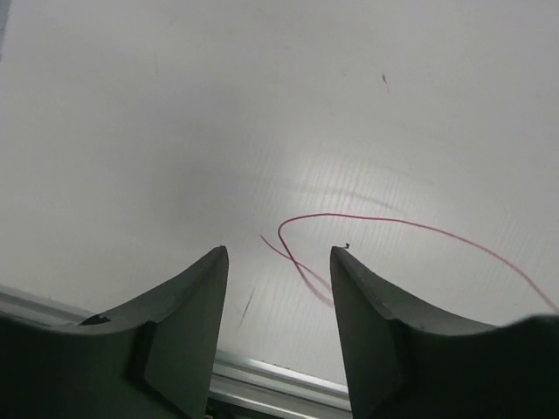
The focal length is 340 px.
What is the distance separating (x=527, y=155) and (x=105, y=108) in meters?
0.36

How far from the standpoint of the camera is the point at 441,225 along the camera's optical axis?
0.996ft

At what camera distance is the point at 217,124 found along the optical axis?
282 millimetres

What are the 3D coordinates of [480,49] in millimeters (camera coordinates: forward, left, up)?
(282, -166, 138)

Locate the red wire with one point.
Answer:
[393,221]

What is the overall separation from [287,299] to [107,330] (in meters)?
0.26

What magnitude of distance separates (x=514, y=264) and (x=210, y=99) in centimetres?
30.9

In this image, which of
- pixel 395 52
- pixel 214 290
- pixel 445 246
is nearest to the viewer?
pixel 214 290

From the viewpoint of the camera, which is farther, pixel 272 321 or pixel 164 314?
pixel 272 321

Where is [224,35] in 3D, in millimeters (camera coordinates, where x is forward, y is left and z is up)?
(272, 46, 144)

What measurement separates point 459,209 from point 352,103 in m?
0.13

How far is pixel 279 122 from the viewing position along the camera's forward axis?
0.28m

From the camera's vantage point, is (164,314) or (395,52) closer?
(164,314)

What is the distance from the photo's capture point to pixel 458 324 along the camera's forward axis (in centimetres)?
6.6

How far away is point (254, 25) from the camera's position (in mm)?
272

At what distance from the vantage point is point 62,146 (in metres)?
0.28

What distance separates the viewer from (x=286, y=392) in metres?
0.32

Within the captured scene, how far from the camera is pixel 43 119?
0.28 m
